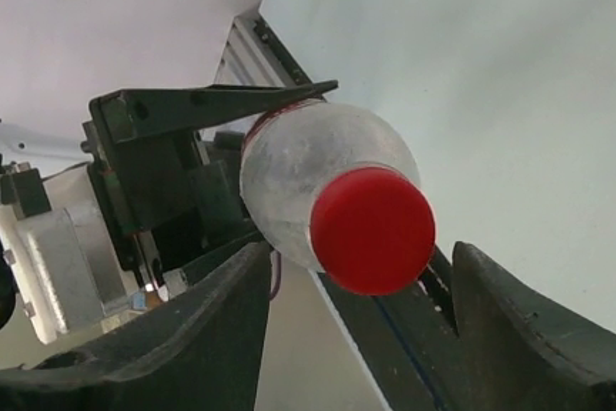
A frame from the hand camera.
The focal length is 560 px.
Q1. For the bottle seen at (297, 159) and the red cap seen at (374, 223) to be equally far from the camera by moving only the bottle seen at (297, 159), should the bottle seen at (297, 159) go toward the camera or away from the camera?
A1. Toward the camera.

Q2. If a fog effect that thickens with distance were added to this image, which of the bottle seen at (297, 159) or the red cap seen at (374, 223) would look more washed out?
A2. The bottle.

